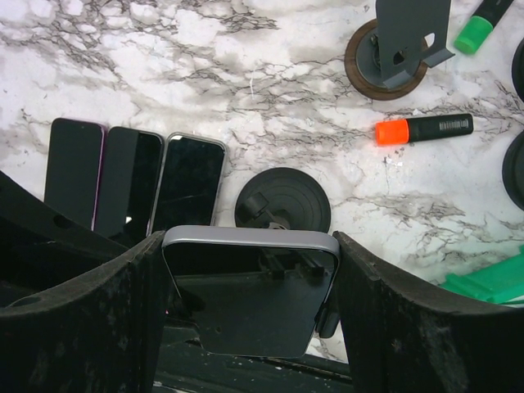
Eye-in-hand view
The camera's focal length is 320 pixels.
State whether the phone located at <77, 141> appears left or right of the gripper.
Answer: left
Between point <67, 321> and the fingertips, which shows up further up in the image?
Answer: the fingertips
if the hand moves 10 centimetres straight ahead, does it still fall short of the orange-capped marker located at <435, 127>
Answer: yep
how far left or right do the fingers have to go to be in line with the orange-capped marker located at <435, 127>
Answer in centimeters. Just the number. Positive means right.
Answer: 20
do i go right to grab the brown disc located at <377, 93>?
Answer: yep
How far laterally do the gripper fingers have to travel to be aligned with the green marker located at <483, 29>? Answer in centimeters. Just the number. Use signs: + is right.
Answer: 24
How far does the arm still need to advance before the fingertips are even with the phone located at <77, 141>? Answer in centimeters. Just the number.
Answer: 23
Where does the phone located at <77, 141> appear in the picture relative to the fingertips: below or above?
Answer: above
